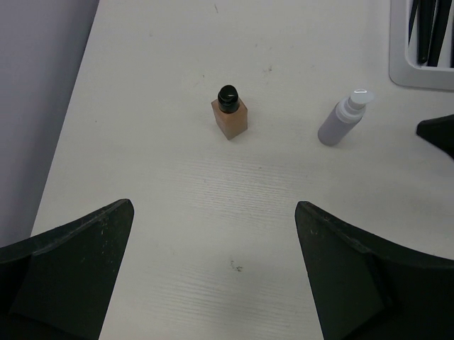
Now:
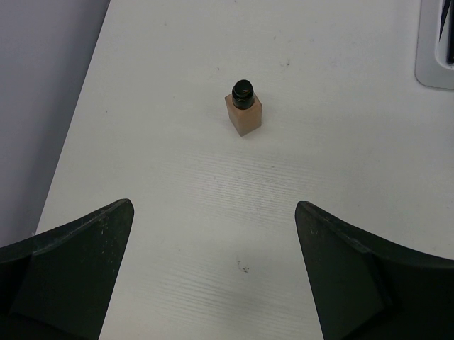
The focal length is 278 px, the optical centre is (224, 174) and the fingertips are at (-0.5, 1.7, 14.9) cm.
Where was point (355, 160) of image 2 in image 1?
[339, 158]
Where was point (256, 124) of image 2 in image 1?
[242, 127]
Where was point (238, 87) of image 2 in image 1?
[223, 92]
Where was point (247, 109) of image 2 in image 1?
[233, 113]
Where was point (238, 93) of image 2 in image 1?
[224, 98]
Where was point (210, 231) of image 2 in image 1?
[203, 233]
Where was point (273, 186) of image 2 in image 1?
[262, 186]
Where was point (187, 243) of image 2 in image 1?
[181, 246]
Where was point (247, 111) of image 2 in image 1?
[233, 115]
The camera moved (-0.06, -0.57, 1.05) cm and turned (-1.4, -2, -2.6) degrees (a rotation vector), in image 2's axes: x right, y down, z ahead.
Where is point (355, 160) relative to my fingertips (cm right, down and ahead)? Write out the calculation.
In image 1: (339, 158)
Lens distortion: small
With the camera's turn undone = (339, 158) rotated by (1.4, 2, 2.6) degrees = (351, 156)
Parallax in x = 351 − 355 = -4 px, too small to triangulate
Depth ≈ 34.0 cm
Right of the camera ≈ 16.2 cm
Down from the camera ≈ -1.8 cm
From the fingertips = (right, down, depth) − fingertips = (16.2, -1.8, 34.0) − (-0.5, 1.7, 14.9) = (16.7, -3.5, 19.1) cm
Between the fingers? no
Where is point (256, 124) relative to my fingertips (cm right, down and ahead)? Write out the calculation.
In image 1: (242, 127)
Lens distortion: small
With the camera's turn undone = (242, 127) rotated by (1.4, 2, 2.6) degrees = (254, 121)
Parallax in y = 121 − 124 = -3 px, too small to triangulate
Depth ≈ 34.3 cm
Right of the camera = (x − centre x) × depth ÷ focal length = (256 − 224) × 34.3 ÷ 278 = 3.9 cm
Down from the camera = (y − centre y) × depth ÷ focal length = (124 − 174) × 34.3 ÷ 278 = -6.2 cm
From the fingertips = (right, down, depth) − fingertips = (3.9, -6.2, 34.3) − (-0.5, 1.7, 14.9) = (4.4, -7.9, 19.4) cm
Between the fingers? no
